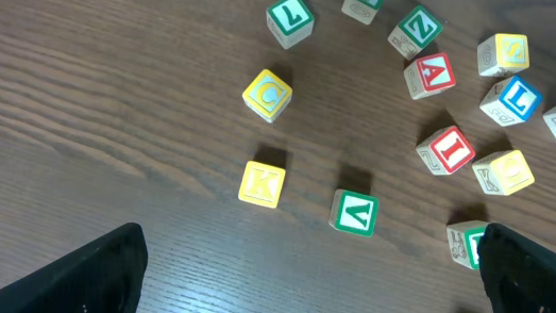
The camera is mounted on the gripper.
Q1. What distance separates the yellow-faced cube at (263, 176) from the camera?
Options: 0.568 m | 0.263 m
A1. 0.263 m

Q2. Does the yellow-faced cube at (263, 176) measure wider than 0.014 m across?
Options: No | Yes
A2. Yes

